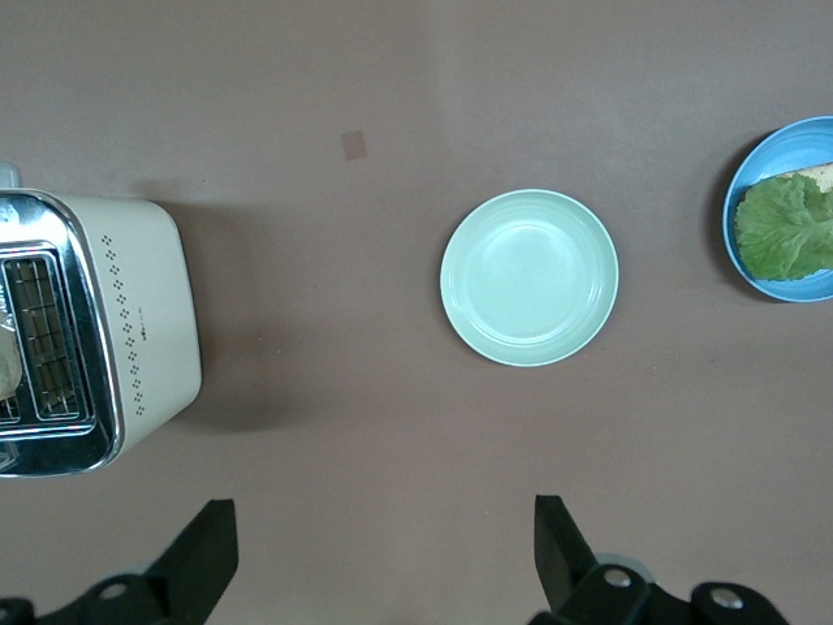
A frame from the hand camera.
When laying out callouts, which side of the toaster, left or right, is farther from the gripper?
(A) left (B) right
A
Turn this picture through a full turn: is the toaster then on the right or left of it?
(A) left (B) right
A
